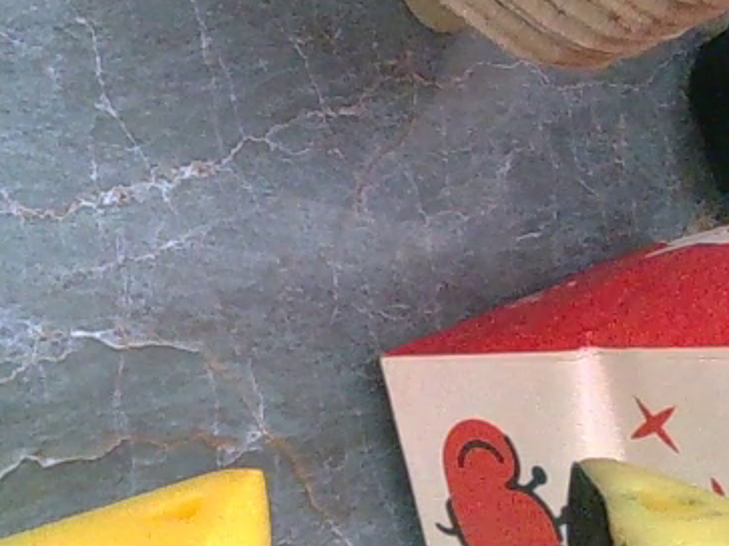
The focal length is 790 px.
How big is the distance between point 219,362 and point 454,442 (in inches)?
1.88

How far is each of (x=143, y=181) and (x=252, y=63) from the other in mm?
35

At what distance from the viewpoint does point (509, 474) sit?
14.5 centimetres

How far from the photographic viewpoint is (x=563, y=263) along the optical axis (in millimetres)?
208

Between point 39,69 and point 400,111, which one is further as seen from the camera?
point 400,111

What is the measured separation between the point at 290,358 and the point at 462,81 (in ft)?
0.268

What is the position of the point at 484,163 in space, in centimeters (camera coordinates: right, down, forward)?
(3.0, -2.8, 19.6)

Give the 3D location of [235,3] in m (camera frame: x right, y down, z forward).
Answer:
(-0.027, -0.056, 0.162)

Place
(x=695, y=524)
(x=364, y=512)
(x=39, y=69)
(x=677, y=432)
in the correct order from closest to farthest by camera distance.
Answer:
(x=695, y=524) < (x=677, y=432) < (x=39, y=69) < (x=364, y=512)

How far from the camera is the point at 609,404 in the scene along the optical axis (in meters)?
0.127

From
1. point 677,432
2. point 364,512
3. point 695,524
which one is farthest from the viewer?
point 364,512

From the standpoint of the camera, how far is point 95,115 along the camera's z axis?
14.6 cm

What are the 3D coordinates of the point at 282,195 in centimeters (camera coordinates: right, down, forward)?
(-1.7, -1.6, 16.5)

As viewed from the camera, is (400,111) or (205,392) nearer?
(205,392)

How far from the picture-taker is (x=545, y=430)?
0.136 metres

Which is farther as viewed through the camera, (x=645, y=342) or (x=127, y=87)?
(x=127, y=87)

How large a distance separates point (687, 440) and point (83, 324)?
0.337 ft

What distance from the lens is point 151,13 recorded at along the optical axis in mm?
152

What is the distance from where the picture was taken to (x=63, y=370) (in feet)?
0.462

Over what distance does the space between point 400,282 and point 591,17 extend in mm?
73

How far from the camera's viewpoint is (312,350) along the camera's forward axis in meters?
0.167

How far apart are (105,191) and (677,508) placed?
0.110 metres

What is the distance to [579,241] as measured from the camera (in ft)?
0.695
